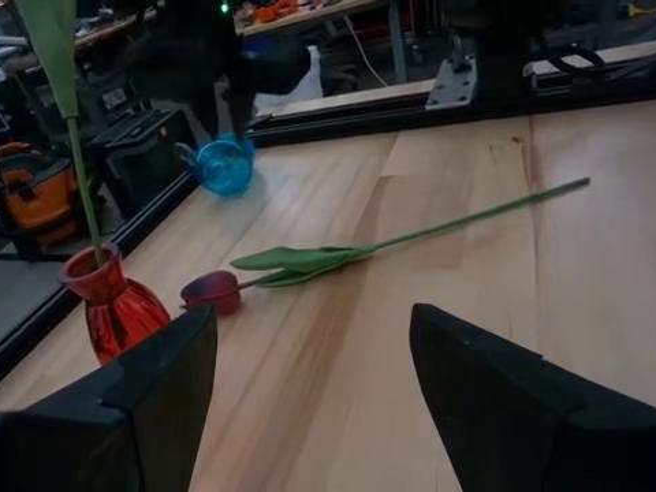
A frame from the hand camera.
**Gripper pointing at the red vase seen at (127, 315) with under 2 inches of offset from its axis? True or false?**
false

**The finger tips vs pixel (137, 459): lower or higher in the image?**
The finger tips are higher in the image.

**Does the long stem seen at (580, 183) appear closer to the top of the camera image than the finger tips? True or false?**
True.

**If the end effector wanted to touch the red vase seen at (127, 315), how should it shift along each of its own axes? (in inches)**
It's 3.9 inches left, 2.7 inches down and 5.2 inches forward in the gripper's frame.

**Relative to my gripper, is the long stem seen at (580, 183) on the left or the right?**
The long stem seen at (580, 183)? right.

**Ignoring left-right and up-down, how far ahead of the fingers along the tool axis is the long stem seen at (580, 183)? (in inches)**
About 9.9 inches, forward only.

